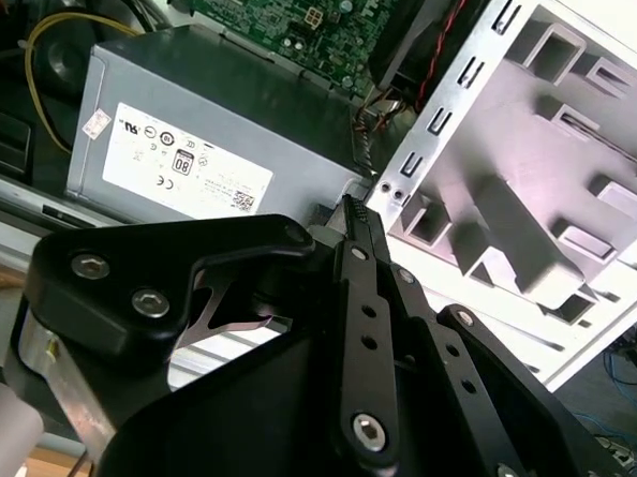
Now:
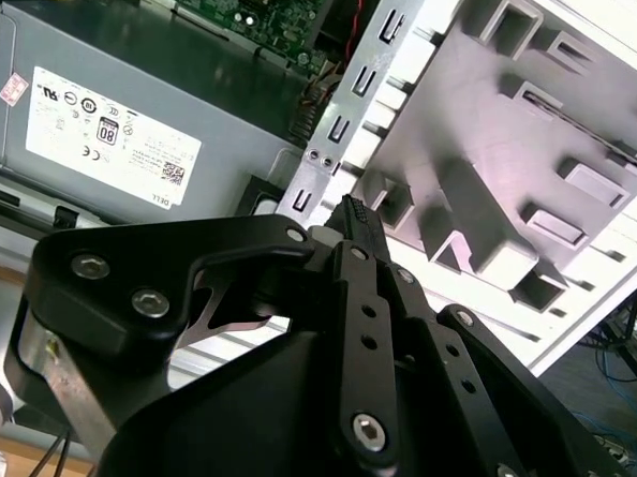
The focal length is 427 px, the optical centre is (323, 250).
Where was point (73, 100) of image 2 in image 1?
[152, 133]
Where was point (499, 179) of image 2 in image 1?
[531, 196]
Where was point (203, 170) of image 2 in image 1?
[272, 199]
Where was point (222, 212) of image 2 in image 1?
hidden
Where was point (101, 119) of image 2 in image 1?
[177, 151]
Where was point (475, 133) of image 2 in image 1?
[510, 152]
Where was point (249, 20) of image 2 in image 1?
[298, 46]
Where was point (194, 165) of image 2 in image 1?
[264, 194]
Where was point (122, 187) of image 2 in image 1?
[192, 214]
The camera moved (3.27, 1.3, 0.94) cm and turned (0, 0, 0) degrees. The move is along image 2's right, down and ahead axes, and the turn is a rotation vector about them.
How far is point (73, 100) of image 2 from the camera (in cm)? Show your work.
In image 1: (152, 133)
Lens distortion: small
Without the rotation = (152, 133) rotated by (0, 0, 0) degrees = (152, 133)
Parallax in x = 152 - 73 = 79 px
Pixels from centre = 152 - 323 = -171 px
Depth = (focal length * move right - pixels from centre * move ahead) / parallax = (427 * 3.27 - (-171) * 0.94) / 79 = (1396.29 - (-160.74)) / 79 = 1557.03 / 79 = 19.7 cm
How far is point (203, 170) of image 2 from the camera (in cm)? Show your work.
In image 1: (272, 199)
Lens distortion: small
Without the rotation = (272, 199) rotated by (0, 0, 0) degrees = (272, 199)
Parallax in x = 272 - 203 = 69 px
Pixels from centre = 272 - 323 = -51 px
Depth = (focal length * move right - pixels from centre * move ahead) / parallax = (427 * 3.27 - (-51) * 0.94) / 69 = (1396.29 - (-47.94)) / 69 = 1444.23 / 69 = 20.9 cm
